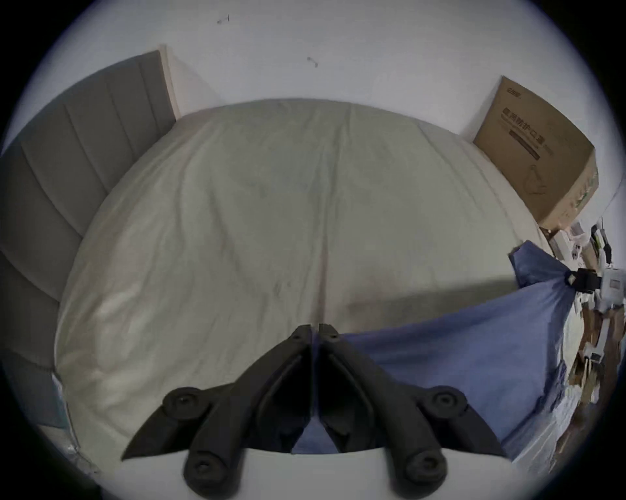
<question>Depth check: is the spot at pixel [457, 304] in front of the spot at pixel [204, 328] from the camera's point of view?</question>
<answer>no</answer>
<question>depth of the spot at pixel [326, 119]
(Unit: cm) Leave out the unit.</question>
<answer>44.4</answer>
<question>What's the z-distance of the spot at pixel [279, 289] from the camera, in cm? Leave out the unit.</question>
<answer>19.3</answer>
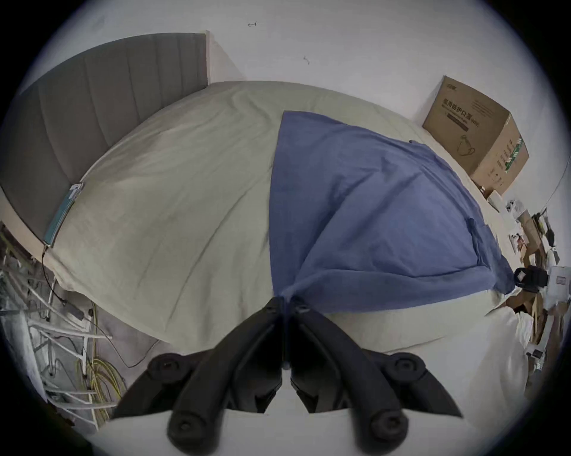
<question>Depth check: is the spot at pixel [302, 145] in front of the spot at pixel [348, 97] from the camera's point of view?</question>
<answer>yes</answer>
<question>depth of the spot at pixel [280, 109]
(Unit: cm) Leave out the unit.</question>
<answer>40.4</answer>
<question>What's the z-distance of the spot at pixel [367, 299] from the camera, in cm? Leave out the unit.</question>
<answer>13.6</answer>
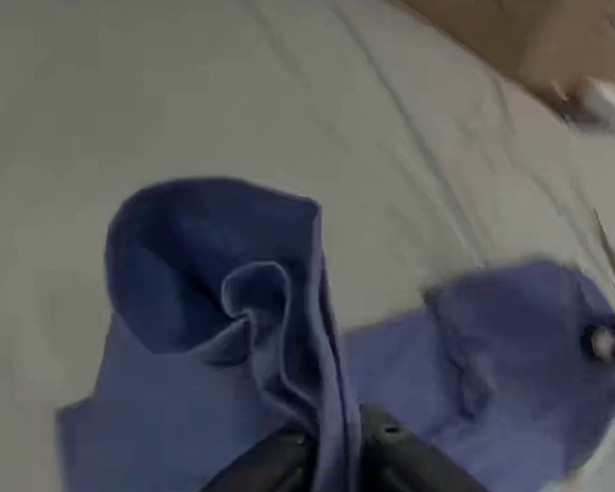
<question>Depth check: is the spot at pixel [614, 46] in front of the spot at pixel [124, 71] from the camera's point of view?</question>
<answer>no</answer>
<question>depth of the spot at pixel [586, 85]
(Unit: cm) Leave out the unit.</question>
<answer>83.4</answer>
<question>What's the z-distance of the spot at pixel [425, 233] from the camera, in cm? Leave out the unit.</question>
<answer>37.0</answer>
